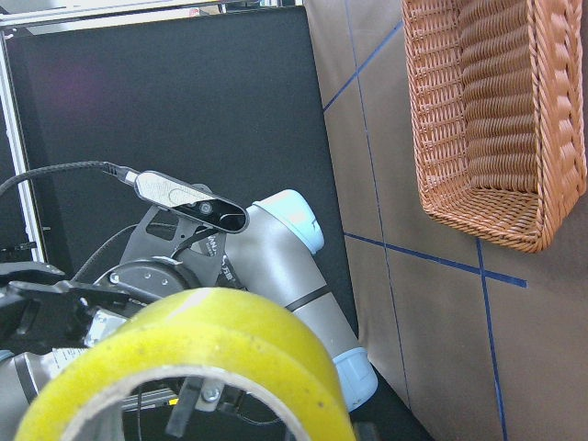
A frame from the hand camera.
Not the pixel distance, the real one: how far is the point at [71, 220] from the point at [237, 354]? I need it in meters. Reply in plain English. Just about 1.38 metres.
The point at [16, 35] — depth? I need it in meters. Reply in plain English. The camera is 1.27 metres from the point at [16, 35].
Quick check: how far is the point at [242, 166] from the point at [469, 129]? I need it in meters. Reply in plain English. Around 0.93 metres, point to point.
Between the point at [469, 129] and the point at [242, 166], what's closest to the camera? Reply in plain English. The point at [469, 129], it seems.
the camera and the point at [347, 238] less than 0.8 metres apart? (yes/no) No
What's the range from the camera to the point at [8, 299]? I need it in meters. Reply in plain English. The camera is 0.28 metres from the point at [8, 299].
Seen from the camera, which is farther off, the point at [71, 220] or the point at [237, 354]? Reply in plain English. the point at [71, 220]
